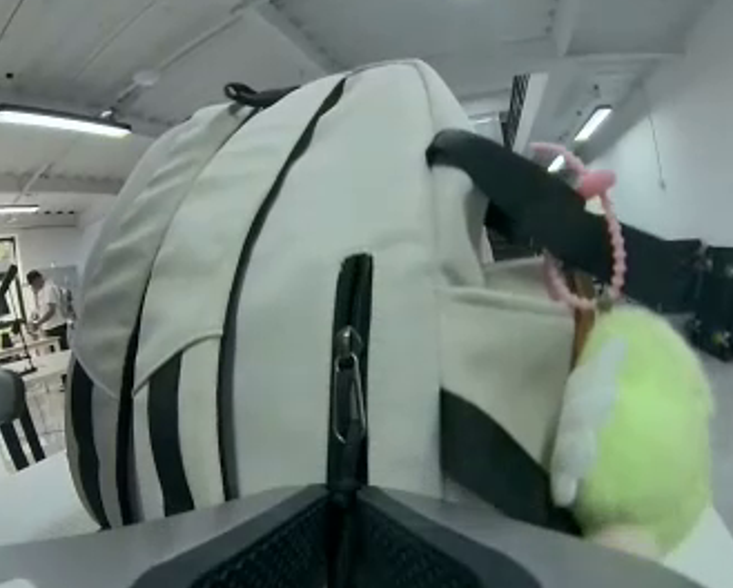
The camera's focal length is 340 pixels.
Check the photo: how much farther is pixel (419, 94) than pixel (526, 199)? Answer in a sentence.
It's 0.064 meters deeper.
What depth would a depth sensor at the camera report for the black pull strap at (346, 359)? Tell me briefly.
Estimated at 0.114 meters.
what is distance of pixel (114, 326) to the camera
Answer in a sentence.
It's roughly 0.162 meters from the lens.
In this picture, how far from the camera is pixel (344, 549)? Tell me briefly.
Approximately 0.092 meters.
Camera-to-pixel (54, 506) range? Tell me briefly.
Estimated at 0.244 meters.
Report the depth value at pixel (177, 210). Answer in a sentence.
It's 0.188 meters away.
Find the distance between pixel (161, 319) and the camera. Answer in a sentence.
That's 0.141 meters.
